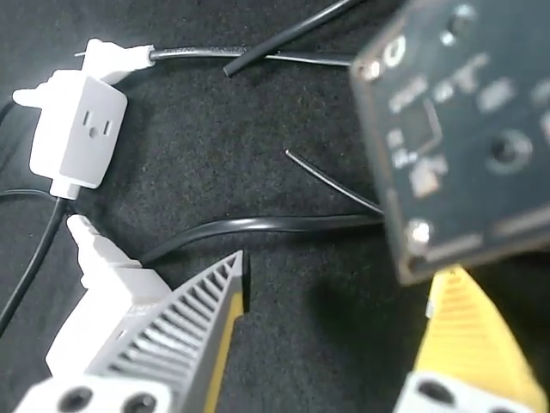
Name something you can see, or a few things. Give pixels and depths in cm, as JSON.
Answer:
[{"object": "white socket adaptor", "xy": [78, 129], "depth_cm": 17.9}]

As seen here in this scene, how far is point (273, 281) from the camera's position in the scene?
0.155 m

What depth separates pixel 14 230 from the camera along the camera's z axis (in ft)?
0.728

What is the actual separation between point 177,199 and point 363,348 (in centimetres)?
10.3

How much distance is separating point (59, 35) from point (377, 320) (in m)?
0.239

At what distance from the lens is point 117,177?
197 millimetres

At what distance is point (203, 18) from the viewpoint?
193mm

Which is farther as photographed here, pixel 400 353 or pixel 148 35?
pixel 148 35

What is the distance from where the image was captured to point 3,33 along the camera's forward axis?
25.8 cm

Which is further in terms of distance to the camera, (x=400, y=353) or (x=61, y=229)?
(x=61, y=229)

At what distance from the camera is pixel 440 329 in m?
0.096

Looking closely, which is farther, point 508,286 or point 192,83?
point 192,83

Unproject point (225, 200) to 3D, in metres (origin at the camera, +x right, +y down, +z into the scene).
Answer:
(-0.022, -0.003, 0.170)

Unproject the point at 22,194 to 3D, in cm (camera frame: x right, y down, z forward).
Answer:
(-14.5, -0.7, 22.4)

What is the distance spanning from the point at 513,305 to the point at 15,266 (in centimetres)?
24.0

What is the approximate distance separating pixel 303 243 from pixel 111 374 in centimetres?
8.8

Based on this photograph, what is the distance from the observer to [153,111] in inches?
7.68

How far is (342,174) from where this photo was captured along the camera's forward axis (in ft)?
0.499
